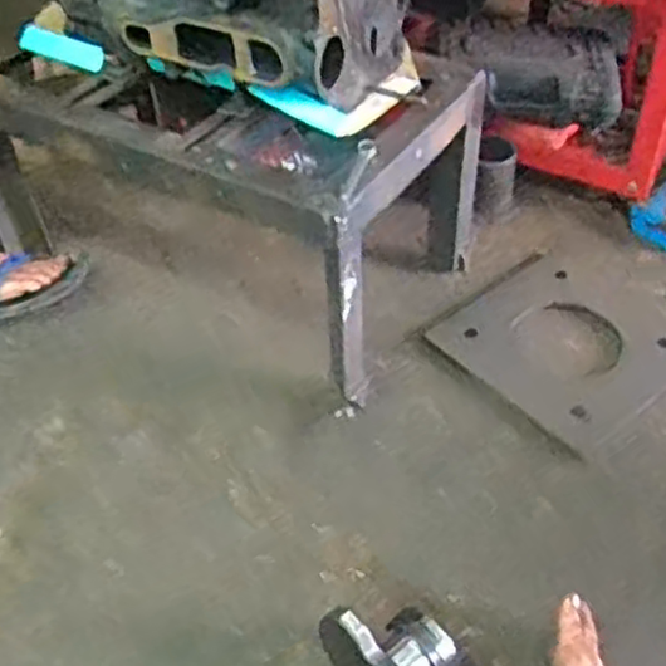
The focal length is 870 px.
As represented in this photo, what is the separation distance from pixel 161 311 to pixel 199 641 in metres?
0.570

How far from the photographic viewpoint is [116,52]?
122.2 cm

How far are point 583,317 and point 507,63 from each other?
458 mm

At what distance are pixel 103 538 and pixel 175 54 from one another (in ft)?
1.938

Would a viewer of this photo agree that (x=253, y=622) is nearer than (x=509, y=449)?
Yes

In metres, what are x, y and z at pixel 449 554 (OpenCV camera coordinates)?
(0.140, 0.267, 1.026)

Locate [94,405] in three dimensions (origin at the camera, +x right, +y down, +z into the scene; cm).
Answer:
(-33.4, 10.4, 127.1)

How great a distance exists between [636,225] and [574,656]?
2.860 feet

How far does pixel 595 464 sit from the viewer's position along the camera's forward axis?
1113 millimetres

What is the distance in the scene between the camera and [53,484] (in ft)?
3.681

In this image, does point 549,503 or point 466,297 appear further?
point 466,297

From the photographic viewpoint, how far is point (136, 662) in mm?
962

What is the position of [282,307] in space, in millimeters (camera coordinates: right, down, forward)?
(-75, -38, 1350)

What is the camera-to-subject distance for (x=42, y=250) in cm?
142.2

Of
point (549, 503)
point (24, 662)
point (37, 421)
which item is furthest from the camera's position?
point (37, 421)

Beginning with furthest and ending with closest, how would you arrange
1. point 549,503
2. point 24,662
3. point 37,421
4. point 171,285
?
1. point 171,285
2. point 37,421
3. point 549,503
4. point 24,662

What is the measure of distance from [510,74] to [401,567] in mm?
877

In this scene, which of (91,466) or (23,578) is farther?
(91,466)

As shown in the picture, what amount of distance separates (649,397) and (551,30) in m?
0.682

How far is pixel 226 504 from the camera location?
1.102 metres

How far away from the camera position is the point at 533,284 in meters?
1.353

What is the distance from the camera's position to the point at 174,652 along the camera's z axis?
970mm

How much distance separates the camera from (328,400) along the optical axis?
1.207 metres
